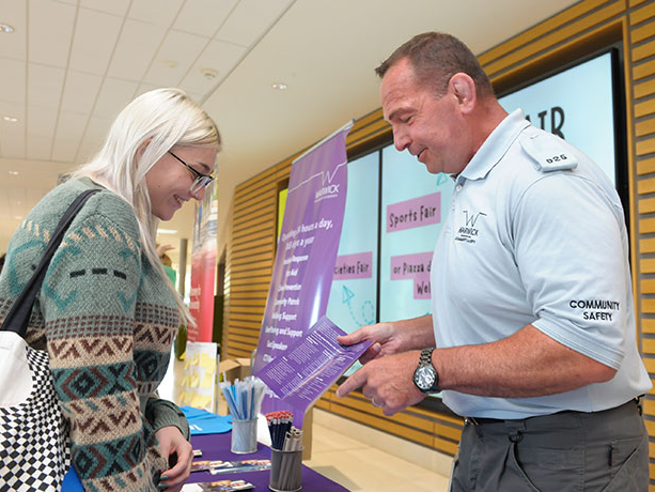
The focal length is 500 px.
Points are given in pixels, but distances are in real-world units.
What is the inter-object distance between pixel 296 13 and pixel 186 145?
2.79 metres

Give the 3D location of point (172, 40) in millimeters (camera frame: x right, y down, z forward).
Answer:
(-1283, -1702, 4157)

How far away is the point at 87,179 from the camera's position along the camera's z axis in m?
1.05

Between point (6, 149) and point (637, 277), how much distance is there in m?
7.81

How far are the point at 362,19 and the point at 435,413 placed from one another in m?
3.17

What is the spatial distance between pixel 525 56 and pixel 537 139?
2.94m

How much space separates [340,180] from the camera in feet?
8.33

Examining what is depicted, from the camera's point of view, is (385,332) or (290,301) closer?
(385,332)

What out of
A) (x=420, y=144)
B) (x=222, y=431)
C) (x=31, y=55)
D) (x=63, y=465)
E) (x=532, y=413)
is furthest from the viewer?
(x=31, y=55)

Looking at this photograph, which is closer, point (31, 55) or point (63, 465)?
point (63, 465)

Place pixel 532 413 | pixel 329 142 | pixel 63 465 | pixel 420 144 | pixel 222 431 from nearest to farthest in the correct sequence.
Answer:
pixel 63 465, pixel 532 413, pixel 420 144, pixel 222 431, pixel 329 142

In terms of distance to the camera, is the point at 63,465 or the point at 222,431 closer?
the point at 63,465

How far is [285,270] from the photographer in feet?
9.75

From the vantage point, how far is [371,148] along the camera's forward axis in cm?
549

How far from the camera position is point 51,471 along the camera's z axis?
0.77 m

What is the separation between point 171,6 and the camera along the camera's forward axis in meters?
3.67

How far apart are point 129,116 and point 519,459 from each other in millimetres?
1179

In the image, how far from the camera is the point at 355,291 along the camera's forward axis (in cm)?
549

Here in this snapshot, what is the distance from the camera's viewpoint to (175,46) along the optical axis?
4266 mm

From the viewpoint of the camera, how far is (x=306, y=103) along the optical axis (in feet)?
17.2

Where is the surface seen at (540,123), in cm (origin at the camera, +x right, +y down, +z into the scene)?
(150, -86, 358)

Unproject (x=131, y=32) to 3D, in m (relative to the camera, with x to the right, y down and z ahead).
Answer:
(-1.58, -1.72, 4.04)

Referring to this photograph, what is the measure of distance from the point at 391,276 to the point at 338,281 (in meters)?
1.05
